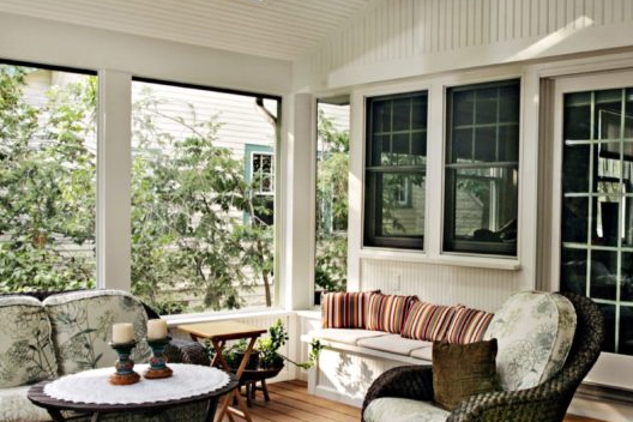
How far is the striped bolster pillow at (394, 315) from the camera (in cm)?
584.6
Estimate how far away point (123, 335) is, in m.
3.256
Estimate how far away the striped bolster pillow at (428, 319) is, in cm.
554.1
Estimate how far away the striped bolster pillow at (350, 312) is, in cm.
598.4
